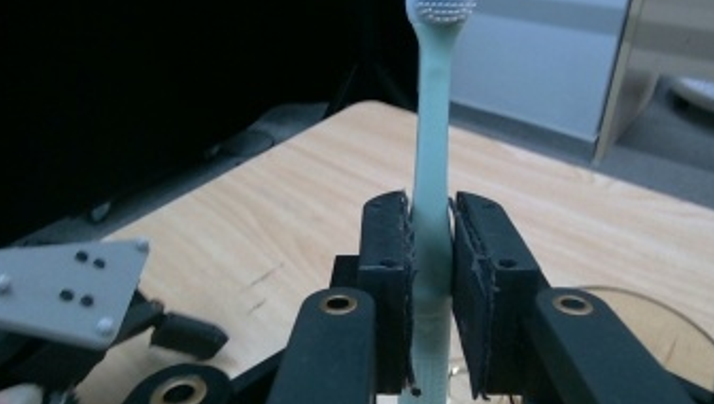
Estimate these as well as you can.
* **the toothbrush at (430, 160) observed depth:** 10.2 centimeters.
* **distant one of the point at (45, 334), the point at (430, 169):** The point at (45, 334).
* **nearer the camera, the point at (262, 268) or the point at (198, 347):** The point at (198, 347).
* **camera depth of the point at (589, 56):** 137.4 centimeters.
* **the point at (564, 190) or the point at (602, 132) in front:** The point at (564, 190).
